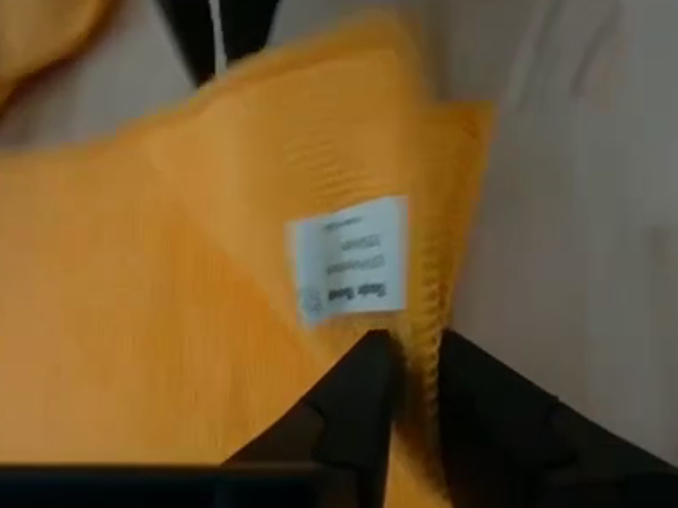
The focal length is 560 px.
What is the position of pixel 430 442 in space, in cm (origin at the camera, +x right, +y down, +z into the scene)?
(1.6, 3.3, 9.7)

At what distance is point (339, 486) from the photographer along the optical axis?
3.7 centimetres

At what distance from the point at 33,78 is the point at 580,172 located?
6.53 inches

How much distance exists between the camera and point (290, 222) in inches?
4.85

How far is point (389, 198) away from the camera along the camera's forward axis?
0.110 m

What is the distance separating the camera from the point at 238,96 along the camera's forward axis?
5.03 inches

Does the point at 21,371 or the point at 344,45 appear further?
the point at 21,371

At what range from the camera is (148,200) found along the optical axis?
0.154m

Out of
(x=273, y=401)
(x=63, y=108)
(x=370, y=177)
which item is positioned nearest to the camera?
(x=370, y=177)

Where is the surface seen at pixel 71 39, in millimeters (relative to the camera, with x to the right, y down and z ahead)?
(-83, -67, 179)

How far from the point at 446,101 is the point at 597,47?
0.135 feet

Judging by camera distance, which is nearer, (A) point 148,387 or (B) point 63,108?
(A) point 148,387

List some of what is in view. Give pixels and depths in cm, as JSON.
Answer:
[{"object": "white label", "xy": [351, 260], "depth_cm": 11.3}]

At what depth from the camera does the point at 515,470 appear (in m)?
0.063

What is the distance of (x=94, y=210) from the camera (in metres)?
0.158

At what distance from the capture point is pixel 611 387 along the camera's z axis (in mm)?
120

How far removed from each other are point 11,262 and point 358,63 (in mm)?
112

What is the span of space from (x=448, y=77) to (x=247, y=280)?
0.247ft
